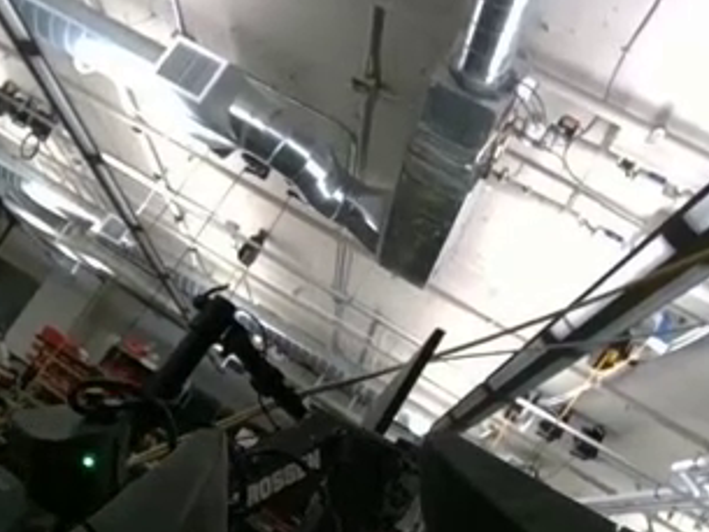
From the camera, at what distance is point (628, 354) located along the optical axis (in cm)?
375.1

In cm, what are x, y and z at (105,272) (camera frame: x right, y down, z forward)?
(-165.1, 4.2, 484.2)

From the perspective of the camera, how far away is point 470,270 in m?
3.966

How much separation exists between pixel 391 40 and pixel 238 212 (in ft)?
6.946

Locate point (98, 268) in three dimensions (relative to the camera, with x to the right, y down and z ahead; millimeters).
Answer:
(-1689, 11, 4817)

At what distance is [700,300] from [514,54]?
1.507 m

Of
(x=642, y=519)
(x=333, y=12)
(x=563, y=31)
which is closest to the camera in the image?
(x=563, y=31)

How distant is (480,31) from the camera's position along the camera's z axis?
2305 mm

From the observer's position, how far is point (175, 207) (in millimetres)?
4919

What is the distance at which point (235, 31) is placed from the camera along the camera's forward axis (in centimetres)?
338.0

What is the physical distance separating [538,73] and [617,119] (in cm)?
31.0

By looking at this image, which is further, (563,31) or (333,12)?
(333,12)

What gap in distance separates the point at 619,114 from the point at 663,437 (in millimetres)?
2491

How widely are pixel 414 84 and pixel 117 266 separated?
2.679m

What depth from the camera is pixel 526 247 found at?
3560 mm

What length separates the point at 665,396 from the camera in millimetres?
4129

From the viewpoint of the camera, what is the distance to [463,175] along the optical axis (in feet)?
9.441

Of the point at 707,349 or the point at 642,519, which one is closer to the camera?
the point at 707,349

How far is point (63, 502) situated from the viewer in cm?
41.4

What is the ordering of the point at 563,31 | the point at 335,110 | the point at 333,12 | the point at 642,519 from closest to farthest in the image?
1. the point at 563,31
2. the point at 333,12
3. the point at 335,110
4. the point at 642,519

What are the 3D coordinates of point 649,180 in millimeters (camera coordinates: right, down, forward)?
(1041, -300, 2869)

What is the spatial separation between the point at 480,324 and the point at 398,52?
190.5cm
